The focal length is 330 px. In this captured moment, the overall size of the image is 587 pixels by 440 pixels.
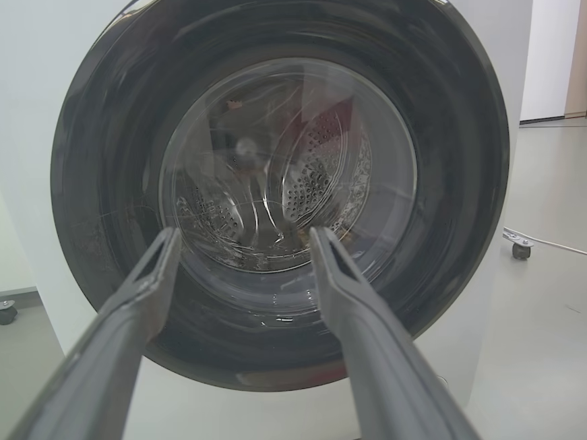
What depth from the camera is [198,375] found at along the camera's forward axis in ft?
1.221

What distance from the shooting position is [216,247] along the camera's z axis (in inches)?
15.07

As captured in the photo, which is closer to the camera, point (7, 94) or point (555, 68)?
point (7, 94)

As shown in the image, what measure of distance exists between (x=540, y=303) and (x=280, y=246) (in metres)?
0.756

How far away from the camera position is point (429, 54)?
321 mm

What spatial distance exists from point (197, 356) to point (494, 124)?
40.0cm

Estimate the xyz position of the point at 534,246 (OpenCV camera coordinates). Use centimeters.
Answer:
(71.9, 7.8, 108.6)

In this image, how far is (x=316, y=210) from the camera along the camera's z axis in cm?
42.5

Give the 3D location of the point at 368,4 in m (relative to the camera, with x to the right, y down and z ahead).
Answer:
(0.065, -0.185, 0.281)

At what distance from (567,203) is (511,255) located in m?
0.485

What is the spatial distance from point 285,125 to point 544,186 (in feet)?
4.962

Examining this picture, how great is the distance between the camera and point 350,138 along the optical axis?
1.295ft

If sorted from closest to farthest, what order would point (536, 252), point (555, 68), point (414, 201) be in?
point (414, 201)
point (536, 252)
point (555, 68)

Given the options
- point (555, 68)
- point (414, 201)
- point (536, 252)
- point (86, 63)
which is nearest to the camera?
point (86, 63)

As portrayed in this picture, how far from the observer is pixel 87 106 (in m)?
0.239

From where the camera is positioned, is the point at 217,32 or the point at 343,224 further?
the point at 343,224

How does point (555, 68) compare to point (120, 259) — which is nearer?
point (120, 259)

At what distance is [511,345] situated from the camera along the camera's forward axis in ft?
2.446

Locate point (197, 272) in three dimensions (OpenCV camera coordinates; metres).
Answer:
(-0.107, 0.060, 0.362)

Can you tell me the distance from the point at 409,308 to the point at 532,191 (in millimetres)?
1331

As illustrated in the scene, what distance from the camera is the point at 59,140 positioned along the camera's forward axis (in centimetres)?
24.2

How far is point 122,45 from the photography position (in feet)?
0.751

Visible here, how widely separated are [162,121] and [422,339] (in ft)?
1.469
